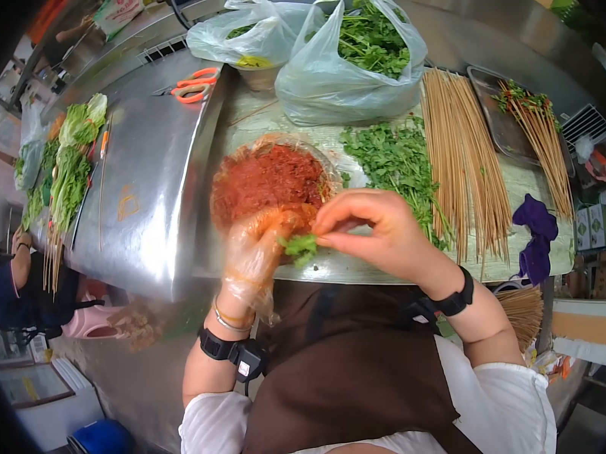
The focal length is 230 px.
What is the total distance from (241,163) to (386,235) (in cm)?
27.8

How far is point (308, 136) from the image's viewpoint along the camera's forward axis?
1.429ft

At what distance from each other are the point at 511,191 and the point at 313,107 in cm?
47.1

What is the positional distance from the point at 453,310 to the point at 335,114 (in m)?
0.373

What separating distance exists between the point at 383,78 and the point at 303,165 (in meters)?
0.196

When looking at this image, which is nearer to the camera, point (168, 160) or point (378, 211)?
point (378, 211)

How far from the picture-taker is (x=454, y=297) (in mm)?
213

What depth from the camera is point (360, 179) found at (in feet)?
1.306

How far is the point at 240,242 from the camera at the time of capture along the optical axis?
0.237 m

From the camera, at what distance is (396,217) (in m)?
0.191

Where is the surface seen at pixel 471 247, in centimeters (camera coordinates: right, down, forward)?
(32.1, 3.9, 35.8)

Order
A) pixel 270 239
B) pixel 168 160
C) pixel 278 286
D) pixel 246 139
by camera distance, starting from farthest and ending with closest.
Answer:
pixel 278 286
pixel 246 139
pixel 168 160
pixel 270 239

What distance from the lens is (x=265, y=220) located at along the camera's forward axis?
249mm

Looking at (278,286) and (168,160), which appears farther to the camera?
(278,286)

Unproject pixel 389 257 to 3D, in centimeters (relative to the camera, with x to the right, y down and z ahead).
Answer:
(8.0, 2.8, 20.3)

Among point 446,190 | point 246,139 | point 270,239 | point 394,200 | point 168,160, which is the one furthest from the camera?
point 246,139

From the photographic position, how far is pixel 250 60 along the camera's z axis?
33.1 centimetres

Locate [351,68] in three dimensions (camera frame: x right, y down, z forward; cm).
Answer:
(7.1, -24.4, 29.0)

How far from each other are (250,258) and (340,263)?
0.196 metres

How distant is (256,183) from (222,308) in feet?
0.668

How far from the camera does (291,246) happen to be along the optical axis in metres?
0.239

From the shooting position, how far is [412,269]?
201 mm

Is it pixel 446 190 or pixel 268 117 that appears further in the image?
pixel 268 117
